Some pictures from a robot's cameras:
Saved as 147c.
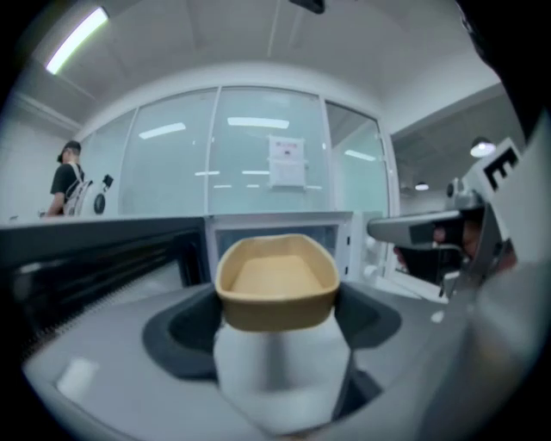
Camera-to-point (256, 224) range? 250 mm
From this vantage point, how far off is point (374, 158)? 1363 mm
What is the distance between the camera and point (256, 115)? 1009 mm
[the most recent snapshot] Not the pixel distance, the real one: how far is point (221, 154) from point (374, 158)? 1794 mm
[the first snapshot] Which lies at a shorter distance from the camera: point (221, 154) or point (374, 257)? point (374, 257)
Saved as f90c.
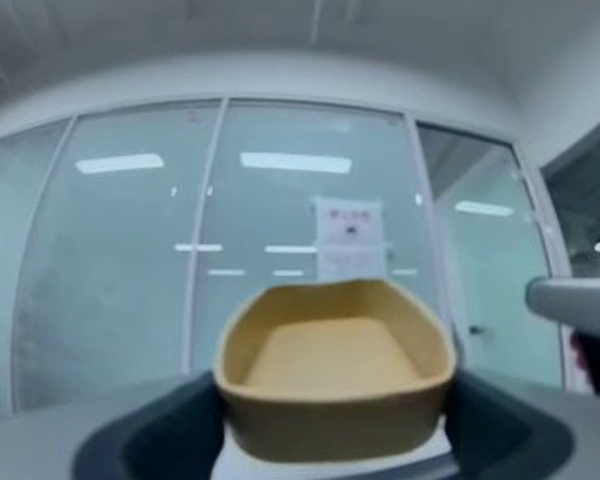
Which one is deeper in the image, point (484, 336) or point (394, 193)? point (484, 336)
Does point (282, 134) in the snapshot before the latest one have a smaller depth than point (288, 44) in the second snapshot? yes
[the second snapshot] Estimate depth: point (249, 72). 1465 mm
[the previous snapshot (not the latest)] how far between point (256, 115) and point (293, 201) 885 mm
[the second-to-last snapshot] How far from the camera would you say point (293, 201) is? 1099 mm
